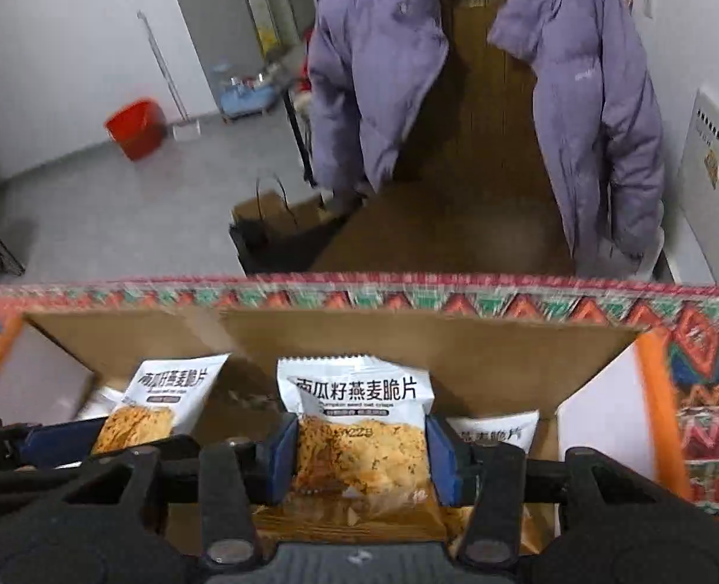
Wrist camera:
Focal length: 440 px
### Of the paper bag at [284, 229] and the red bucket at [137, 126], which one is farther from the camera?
The red bucket

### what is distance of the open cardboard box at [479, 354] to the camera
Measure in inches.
6.5 inches

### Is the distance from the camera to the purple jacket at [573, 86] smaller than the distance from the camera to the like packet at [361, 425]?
No

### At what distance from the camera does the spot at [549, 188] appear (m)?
0.774 metres

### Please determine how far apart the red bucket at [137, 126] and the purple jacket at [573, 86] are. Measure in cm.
243.6 centimetres

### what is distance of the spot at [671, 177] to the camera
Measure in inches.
37.7 inches

